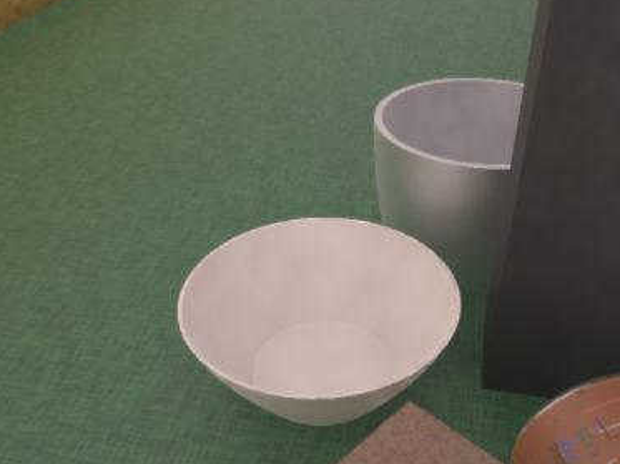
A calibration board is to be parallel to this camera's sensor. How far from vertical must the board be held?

Approximately 33°

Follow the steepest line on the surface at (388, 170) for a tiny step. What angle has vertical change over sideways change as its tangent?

Approximately 86°

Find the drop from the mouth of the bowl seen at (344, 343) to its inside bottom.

Approximately 46 mm

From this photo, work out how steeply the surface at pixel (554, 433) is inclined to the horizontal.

Approximately 51°

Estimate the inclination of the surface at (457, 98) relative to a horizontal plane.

Approximately 88°

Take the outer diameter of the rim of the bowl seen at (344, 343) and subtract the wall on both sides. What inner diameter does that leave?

Approximately 118 mm

